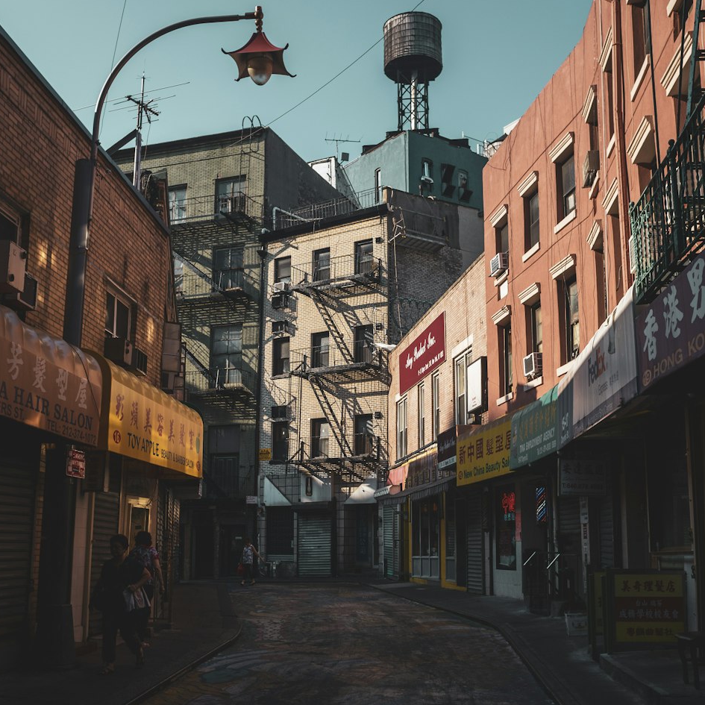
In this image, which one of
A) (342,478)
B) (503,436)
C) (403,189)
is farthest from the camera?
(403,189)

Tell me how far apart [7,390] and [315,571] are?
31.7m

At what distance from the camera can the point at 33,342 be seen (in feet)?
32.9

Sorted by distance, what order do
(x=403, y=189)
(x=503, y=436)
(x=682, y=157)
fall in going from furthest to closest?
1. (x=403, y=189)
2. (x=503, y=436)
3. (x=682, y=157)

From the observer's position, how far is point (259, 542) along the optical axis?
40.4 m

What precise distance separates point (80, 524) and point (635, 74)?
11.5 metres

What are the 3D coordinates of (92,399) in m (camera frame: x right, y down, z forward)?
(-3.42, 0.62, 12.00)

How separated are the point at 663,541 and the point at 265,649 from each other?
627 centimetres

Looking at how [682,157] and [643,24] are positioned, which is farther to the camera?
[643,24]

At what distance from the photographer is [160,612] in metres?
18.3

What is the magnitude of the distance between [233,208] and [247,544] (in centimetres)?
1676

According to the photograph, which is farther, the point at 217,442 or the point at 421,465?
the point at 217,442

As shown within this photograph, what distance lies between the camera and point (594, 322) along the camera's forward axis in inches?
695

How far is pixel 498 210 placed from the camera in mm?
24544

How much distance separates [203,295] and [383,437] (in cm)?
1123

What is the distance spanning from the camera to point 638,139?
14.3 m

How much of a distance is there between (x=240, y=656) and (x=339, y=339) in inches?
1096

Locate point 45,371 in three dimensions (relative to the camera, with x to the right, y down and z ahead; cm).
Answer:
(-348, 22, 1031)

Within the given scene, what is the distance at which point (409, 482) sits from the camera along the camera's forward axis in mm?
32264

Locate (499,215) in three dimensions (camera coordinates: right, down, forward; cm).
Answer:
(395, -369, 2450)

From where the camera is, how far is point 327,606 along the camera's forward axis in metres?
22.4

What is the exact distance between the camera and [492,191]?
25.5 meters

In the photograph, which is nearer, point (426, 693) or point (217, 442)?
point (426, 693)
